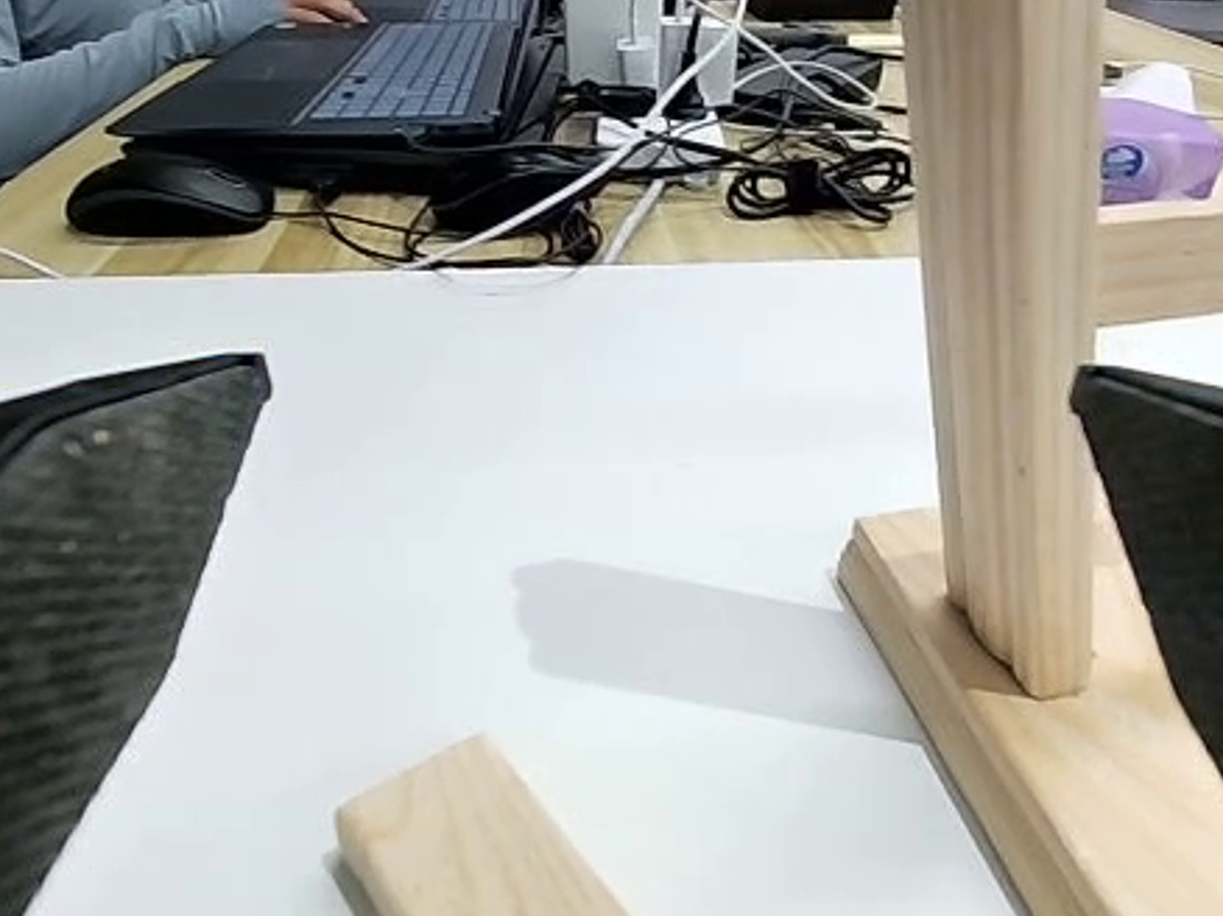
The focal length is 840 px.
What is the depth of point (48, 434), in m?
0.064
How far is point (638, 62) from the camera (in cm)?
67.9
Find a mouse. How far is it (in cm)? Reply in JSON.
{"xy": [168, 196], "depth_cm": 49.6}
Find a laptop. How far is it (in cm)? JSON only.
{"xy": [356, 82], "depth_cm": 68.0}
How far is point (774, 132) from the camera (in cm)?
68.5
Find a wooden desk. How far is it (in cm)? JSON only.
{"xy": [735, 235], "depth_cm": 53.9}
